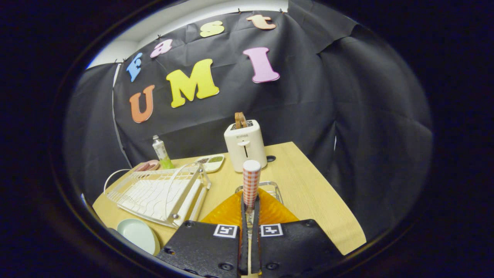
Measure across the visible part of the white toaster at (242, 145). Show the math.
Physical size ≈ 12.1 cm
Opposite edges: (227, 149), (262, 142)
Size in the image = √((262 - 227)² + (149 - 142)²) = 36 px
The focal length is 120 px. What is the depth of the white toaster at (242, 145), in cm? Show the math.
Distance = focal length · physical size / size in the image = 120 · 12.1 / 36 = 40.3 cm
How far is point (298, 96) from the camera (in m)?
0.68
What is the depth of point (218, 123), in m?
0.73
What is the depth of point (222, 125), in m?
0.73
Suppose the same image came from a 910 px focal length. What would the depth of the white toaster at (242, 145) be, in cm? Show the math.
Distance = focal length · physical size / size in the image = 910 · 12.1 / 36 = 305.9 cm
